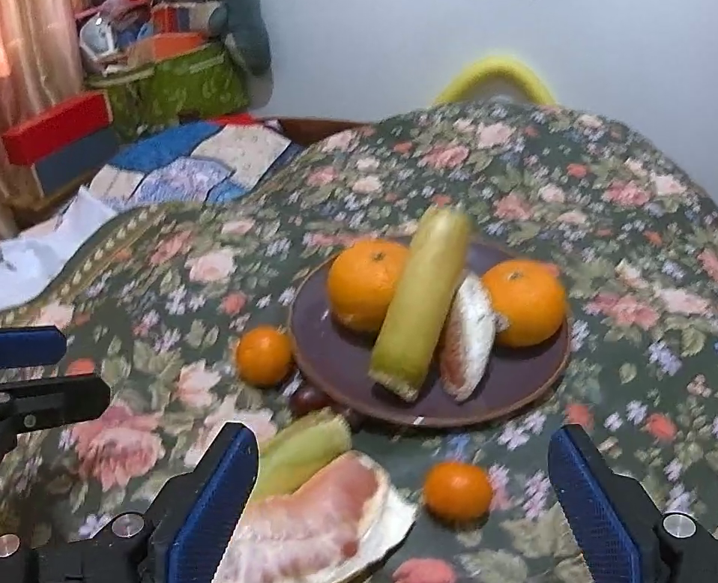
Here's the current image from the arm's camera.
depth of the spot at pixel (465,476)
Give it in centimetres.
19.7cm
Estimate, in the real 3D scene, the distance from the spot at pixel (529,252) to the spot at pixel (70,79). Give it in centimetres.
181.0cm
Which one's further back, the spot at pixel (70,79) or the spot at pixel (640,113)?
the spot at pixel (70,79)
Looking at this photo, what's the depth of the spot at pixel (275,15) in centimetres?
150.7cm
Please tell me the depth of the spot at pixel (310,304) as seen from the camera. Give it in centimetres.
33.4cm
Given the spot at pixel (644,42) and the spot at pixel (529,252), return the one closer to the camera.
the spot at pixel (529,252)
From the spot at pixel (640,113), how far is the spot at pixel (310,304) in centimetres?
138.3cm
